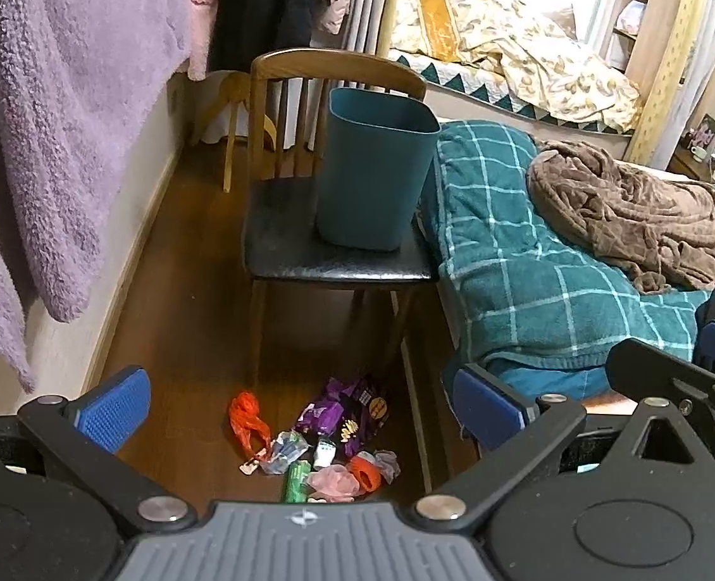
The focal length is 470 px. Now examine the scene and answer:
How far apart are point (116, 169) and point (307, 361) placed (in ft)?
2.758

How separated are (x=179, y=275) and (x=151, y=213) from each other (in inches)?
11.70

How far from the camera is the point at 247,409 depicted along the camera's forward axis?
3.779 ft

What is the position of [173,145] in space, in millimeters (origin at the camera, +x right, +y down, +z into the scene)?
(-794, -623, 1865)

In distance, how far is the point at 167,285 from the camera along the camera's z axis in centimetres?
146.4

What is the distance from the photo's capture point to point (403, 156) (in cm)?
86.6

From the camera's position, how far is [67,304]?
0.480 m

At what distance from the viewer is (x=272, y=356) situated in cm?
136.2

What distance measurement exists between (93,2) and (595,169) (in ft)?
4.265

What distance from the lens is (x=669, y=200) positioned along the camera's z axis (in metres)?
1.259

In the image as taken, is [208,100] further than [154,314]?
Yes

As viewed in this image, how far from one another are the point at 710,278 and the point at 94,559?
1.412 metres

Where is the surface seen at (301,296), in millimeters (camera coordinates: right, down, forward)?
(-185, 20, 1557)

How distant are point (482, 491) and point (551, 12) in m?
3.309

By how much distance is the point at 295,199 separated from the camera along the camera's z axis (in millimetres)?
1151

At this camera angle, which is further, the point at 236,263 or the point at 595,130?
the point at 595,130

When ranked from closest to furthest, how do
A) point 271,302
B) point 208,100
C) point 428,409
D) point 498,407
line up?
point 498,407
point 428,409
point 271,302
point 208,100

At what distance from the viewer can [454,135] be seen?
48.21 inches

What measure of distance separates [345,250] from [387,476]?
0.569 meters

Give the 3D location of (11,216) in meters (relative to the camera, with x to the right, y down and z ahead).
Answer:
(-0.379, -0.076, 0.413)

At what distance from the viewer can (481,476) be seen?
0.069 meters

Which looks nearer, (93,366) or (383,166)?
(383,166)

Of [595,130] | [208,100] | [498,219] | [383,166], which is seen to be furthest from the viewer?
[595,130]
